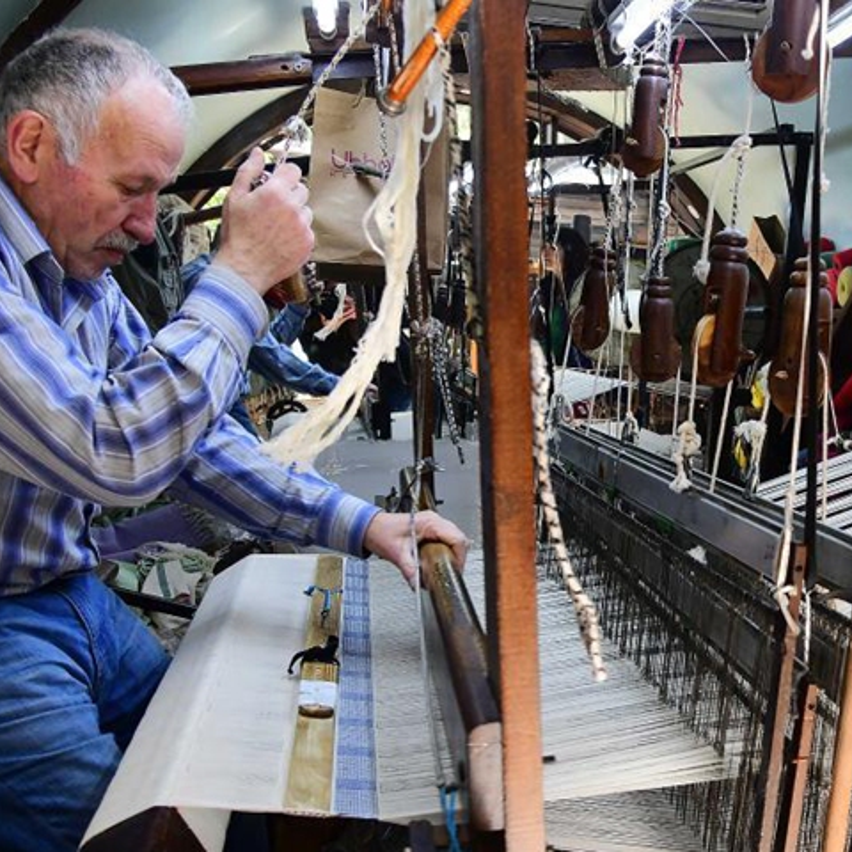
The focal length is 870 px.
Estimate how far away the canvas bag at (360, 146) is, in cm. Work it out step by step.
Endpoints: (361, 94), (361, 267)
True size ≈ 28.3 cm
Apparent size = 267 - 94 = 173 px
Depth = focal length * true size / apparent size = 870 * 28.3 / 173 = 142.3 cm
